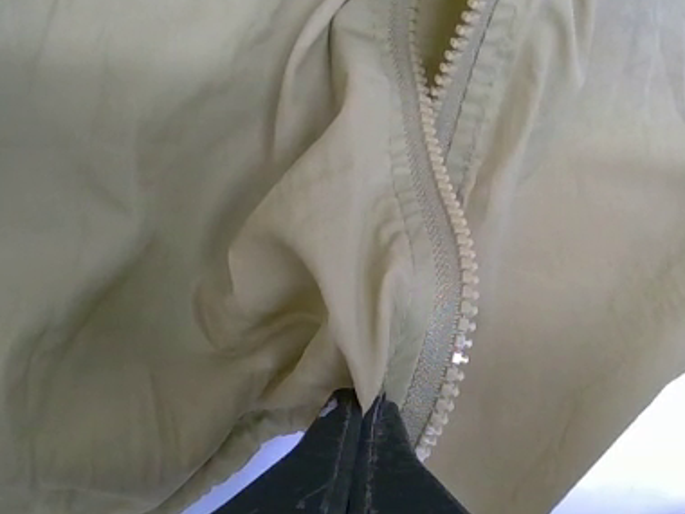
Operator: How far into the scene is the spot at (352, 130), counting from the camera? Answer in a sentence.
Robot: The spot at (352, 130) lies at roughly 16.9 centimeters from the camera.
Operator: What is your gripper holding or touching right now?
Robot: It is pinching a fold of beige fabric.
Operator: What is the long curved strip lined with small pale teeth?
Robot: It is a zipper.
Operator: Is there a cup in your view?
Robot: No, there isn't one.
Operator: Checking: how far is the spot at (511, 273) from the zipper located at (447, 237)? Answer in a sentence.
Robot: The distance from the spot at (511, 273) to the zipper located at (447, 237) is 6.9 centimeters.
